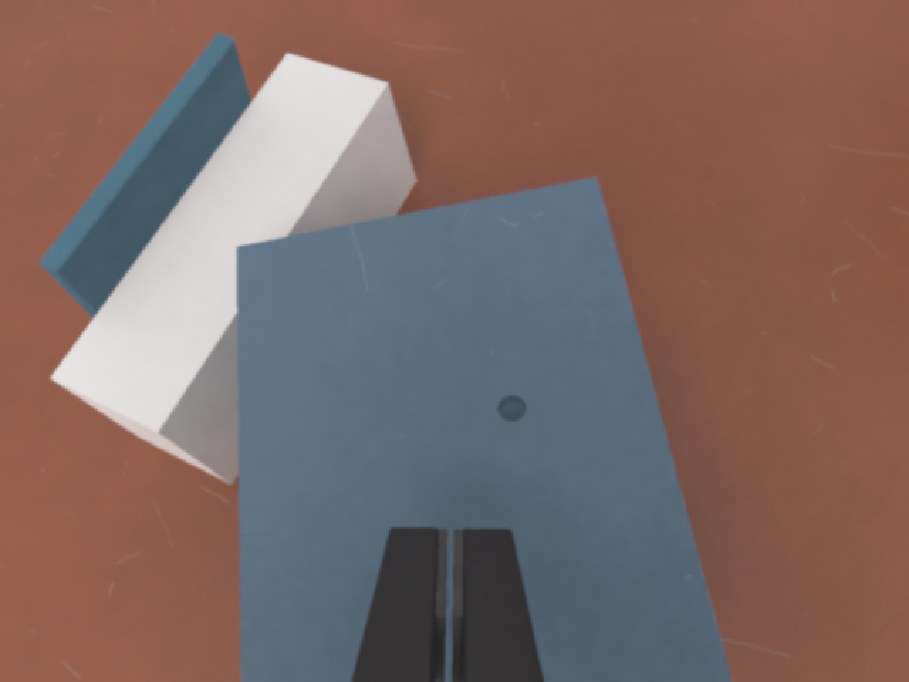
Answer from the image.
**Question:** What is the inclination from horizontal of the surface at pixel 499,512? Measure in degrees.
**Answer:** 0

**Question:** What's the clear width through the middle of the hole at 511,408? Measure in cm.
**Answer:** 0.6

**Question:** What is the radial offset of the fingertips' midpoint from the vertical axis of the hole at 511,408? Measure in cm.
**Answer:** 3.8

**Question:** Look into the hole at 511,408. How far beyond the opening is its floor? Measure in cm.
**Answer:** 0.4

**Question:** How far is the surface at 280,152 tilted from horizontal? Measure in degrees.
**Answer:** 0

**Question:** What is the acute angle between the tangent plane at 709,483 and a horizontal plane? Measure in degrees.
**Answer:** 0

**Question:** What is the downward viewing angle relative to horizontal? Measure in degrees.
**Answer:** 63

